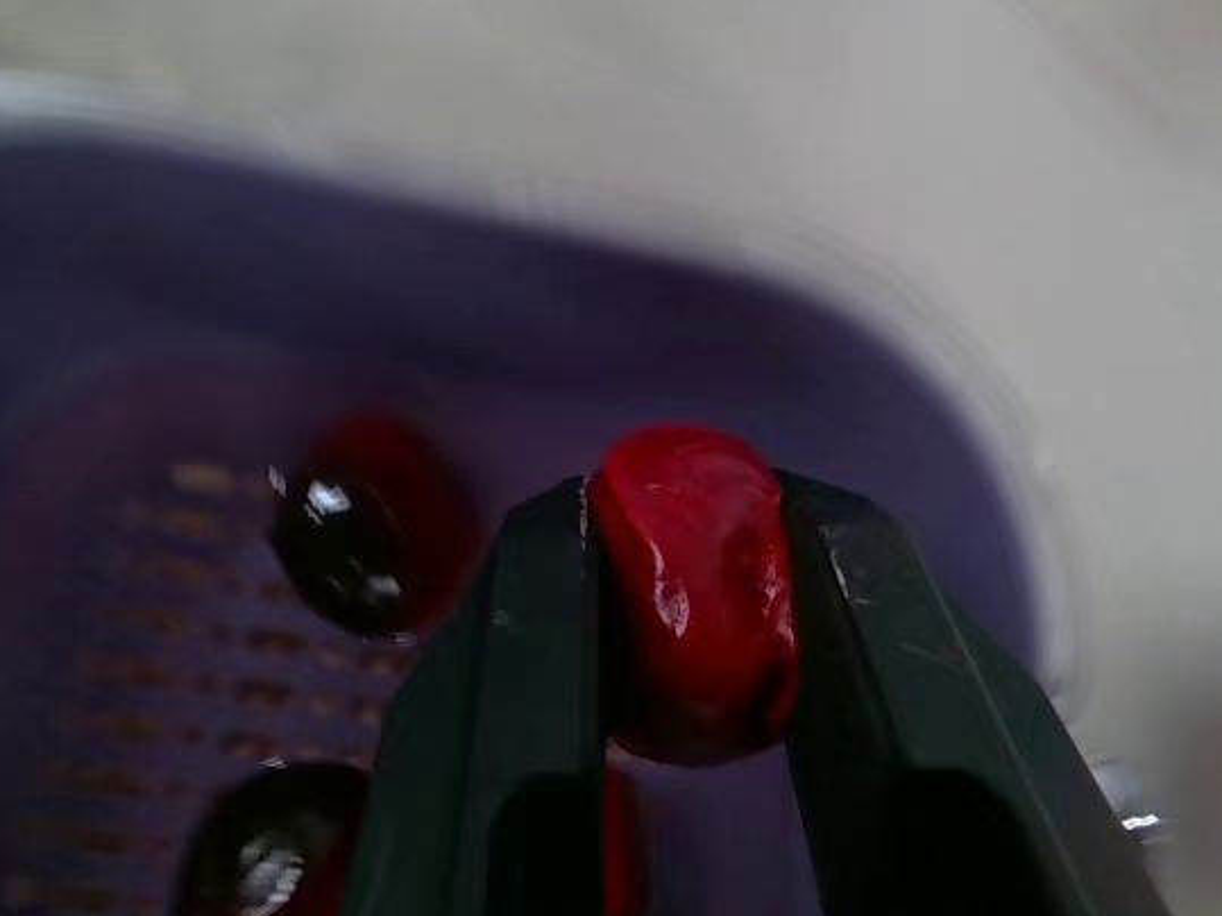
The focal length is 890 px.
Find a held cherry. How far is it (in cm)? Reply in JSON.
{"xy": [694, 590], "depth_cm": 7.1}
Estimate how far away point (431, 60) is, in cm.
18.0
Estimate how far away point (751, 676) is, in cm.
7.0
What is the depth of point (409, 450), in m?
0.137
